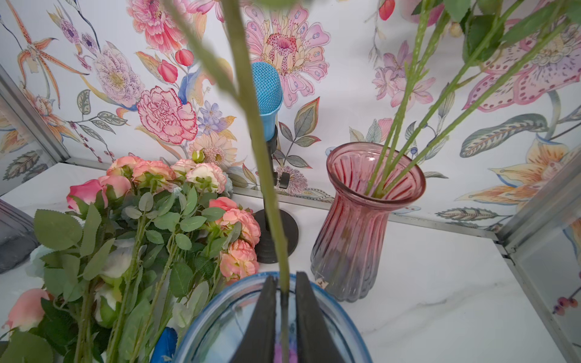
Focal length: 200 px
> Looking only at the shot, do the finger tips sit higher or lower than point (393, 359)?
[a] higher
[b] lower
[a] higher
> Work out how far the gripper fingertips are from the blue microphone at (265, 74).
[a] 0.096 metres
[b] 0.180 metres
[b] 0.180 metres
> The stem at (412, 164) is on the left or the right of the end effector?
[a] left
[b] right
[b] right
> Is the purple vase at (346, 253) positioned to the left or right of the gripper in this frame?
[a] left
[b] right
[b] right
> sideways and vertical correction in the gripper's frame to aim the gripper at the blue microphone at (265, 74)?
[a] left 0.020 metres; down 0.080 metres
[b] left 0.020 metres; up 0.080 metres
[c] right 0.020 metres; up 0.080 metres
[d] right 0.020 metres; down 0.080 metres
[b] left 0.020 metres; up 0.080 metres
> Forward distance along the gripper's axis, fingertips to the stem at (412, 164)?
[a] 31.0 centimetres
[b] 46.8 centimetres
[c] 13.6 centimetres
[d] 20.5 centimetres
[c] 13.6 centimetres
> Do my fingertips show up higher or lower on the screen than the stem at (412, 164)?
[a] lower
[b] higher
[a] lower
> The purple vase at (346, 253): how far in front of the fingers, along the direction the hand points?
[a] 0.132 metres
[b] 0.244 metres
[a] 0.132 metres
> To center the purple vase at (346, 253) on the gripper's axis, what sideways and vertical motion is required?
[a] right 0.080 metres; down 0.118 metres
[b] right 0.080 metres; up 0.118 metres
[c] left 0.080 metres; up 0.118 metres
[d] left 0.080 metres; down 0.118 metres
[a] right 0.080 metres; down 0.118 metres
